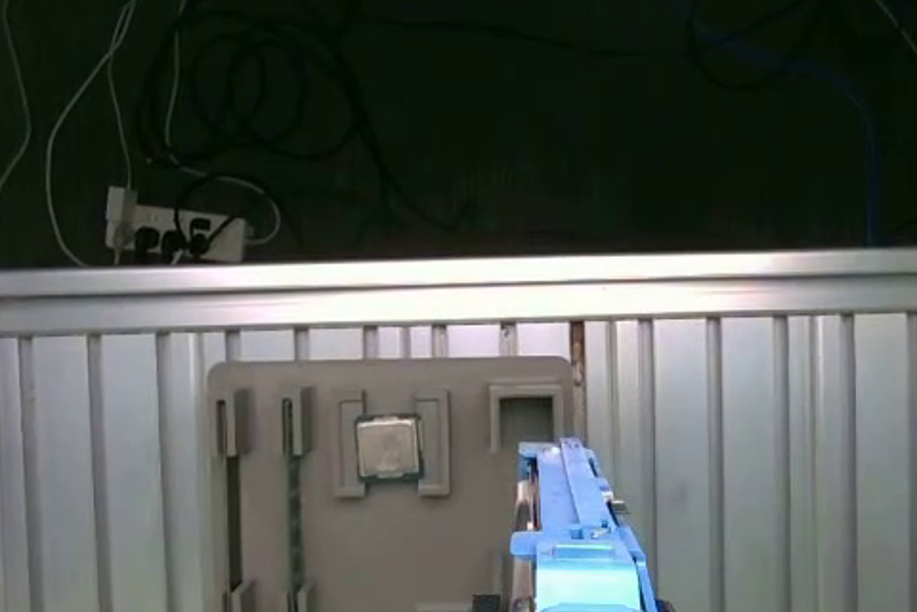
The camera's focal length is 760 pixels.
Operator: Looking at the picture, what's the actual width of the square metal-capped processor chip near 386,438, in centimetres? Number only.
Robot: 3.5
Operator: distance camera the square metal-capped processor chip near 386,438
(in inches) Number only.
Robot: 16.4
